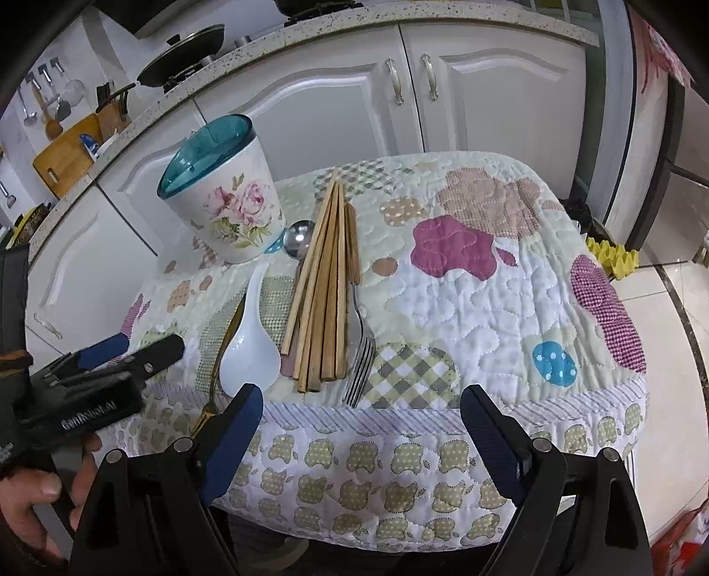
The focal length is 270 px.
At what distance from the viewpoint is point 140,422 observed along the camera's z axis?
0.20 meters

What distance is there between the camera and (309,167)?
0.56 m

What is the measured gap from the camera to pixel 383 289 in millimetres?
210

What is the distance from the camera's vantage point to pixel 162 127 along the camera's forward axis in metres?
0.40

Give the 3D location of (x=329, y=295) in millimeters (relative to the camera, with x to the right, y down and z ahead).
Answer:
(-22, -15, 214)

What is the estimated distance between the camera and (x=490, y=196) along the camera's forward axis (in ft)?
0.79

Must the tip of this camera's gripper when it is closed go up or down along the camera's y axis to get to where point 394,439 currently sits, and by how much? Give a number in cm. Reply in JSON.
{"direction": "down", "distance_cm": 3.7}

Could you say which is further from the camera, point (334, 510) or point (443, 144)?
point (443, 144)

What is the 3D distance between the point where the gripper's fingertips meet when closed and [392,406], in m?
0.04

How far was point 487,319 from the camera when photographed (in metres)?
0.17

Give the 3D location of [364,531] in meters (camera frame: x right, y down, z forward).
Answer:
(0.005, 0.129, 0.125)

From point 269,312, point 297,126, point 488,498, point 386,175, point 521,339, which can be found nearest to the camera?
point 488,498

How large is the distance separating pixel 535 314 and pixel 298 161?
22.73 inches

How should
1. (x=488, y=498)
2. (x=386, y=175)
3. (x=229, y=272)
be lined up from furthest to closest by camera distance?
(x=386, y=175) > (x=229, y=272) > (x=488, y=498)

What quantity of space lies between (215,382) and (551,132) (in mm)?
798

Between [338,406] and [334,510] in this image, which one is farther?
[338,406]

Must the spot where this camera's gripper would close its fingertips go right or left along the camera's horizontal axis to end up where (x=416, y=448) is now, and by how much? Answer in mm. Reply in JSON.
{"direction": "right", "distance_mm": 33}

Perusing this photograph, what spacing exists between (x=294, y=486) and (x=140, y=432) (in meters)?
0.18

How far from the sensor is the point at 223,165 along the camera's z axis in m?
0.19

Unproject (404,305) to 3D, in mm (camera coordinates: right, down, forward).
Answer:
(35, -6, 197)

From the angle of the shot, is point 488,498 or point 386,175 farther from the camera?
point 386,175

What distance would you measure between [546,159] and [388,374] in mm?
709

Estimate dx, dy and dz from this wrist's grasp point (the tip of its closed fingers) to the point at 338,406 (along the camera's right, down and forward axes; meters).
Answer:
(-0.013, 0.022, 0.039)

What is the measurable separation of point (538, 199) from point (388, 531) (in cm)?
31.1

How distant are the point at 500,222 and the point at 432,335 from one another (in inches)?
5.30

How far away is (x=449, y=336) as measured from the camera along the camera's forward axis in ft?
0.57

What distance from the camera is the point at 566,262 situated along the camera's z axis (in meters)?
0.17
